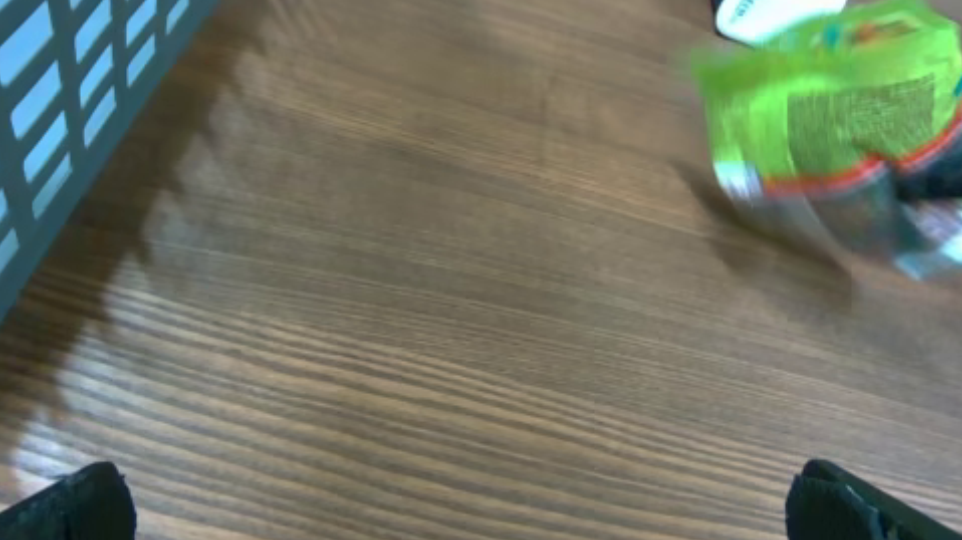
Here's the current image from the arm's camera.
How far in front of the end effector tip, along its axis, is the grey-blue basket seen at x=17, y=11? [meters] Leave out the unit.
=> 0.113
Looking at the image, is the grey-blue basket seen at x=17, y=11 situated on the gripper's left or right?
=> left
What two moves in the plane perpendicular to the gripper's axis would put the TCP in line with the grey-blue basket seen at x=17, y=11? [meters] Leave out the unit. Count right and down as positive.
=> (-0.120, -0.058)
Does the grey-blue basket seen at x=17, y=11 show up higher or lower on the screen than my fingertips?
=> higher
